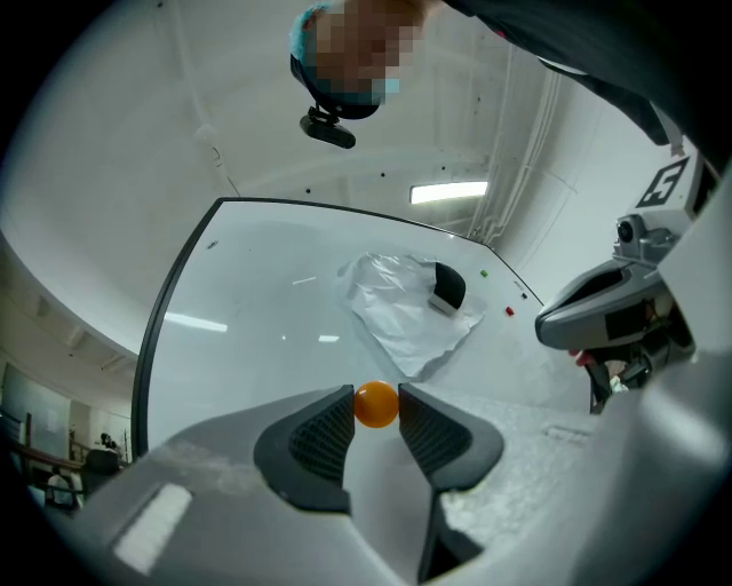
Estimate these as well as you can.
Operator: ok so the spot at pixel (295, 350) and the spot at pixel (375, 417), which one is further away from the camera in this shot
Robot: Farther: the spot at pixel (295, 350)
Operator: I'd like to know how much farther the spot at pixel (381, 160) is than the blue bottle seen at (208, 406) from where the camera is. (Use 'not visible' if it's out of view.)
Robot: not visible
